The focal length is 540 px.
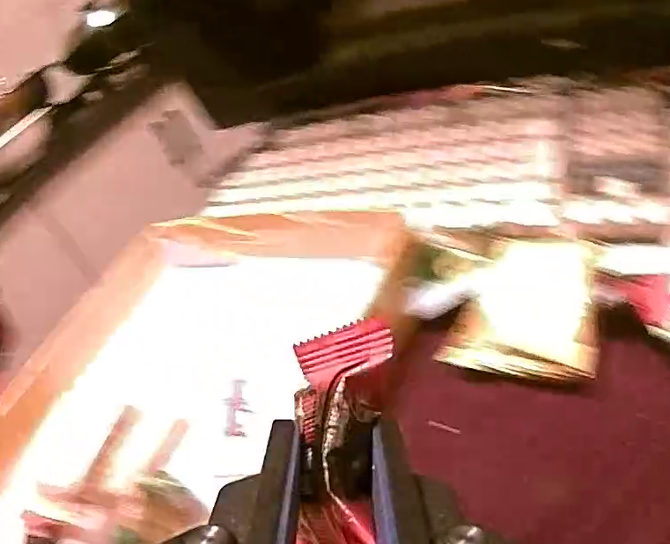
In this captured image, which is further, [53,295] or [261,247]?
[53,295]

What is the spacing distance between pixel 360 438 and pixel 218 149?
1.320 m

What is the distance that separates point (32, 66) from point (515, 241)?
1.629 metres

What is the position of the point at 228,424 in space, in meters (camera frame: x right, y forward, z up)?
(-0.057, 0.279, -0.081)

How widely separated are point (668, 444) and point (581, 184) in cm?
15.7

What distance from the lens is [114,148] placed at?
3.704ft

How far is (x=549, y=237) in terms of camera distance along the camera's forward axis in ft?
0.918

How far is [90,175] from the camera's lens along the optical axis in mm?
1086

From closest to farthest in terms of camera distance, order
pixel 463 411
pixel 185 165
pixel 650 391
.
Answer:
pixel 650 391 < pixel 463 411 < pixel 185 165

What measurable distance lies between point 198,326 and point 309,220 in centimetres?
10.5

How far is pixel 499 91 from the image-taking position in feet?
1.195

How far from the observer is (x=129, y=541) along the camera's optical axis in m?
0.213

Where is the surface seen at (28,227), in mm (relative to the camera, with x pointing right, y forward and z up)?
(-621, 979, 96)

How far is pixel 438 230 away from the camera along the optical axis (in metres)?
0.289

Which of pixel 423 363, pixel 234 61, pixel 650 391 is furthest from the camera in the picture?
pixel 234 61

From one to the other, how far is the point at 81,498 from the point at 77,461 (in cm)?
3.8

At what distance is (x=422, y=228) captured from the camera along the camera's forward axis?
0.316 metres

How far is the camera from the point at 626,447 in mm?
185

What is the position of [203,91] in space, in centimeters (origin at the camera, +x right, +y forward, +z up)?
(-13.0, 51.0, 18.0)

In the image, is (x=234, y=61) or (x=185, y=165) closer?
(x=234, y=61)

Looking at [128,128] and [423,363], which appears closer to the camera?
[423,363]

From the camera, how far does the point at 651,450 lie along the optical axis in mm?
179

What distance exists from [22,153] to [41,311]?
33.4 centimetres
